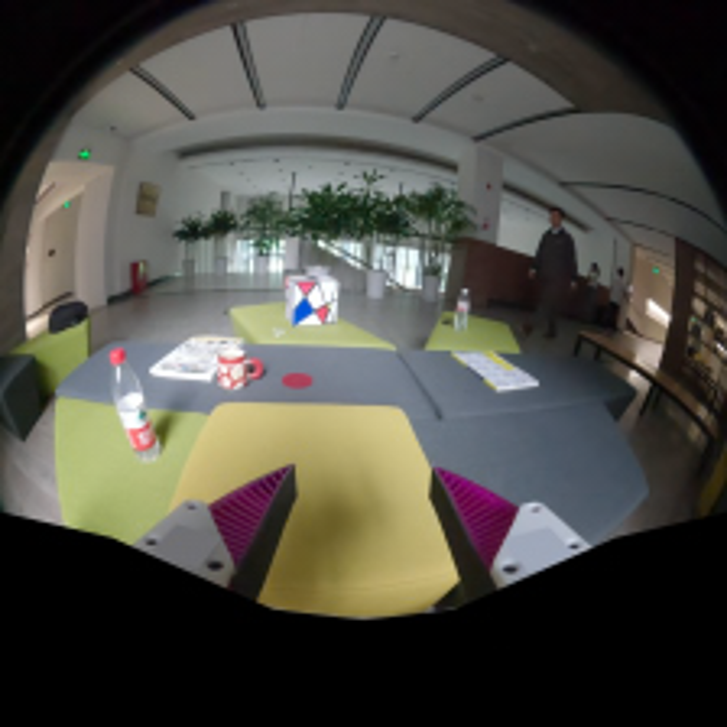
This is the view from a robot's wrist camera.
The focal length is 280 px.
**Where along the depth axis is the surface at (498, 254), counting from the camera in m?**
~4.52 metres

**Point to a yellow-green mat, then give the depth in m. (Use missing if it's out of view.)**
(352, 455), 0.49 metres

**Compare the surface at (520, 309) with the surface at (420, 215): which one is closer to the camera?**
the surface at (420, 215)

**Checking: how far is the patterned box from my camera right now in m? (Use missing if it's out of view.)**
~1.25 metres

